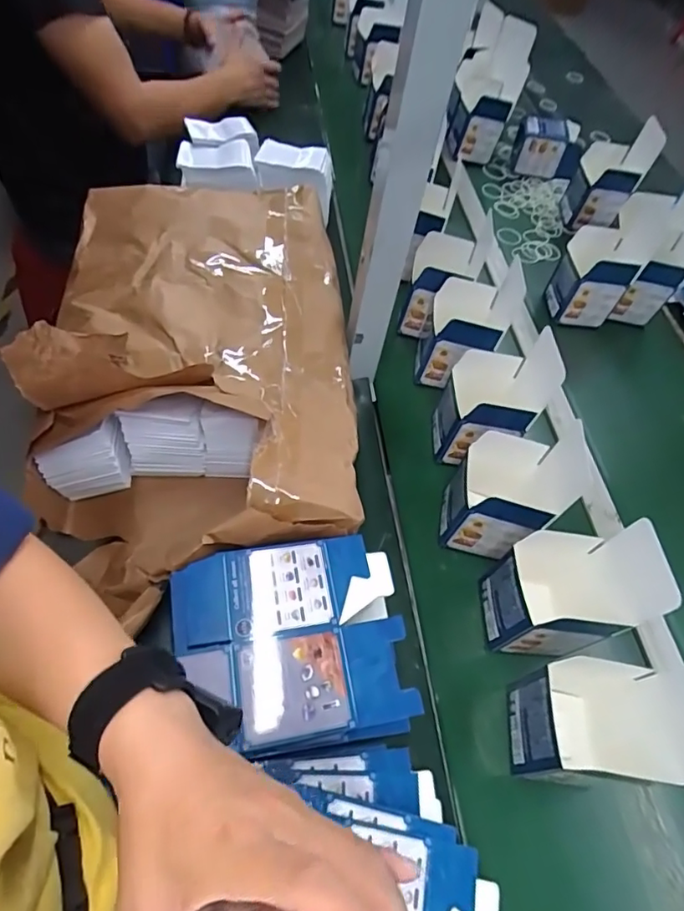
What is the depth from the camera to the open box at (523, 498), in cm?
58.8
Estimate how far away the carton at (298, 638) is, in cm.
45.2
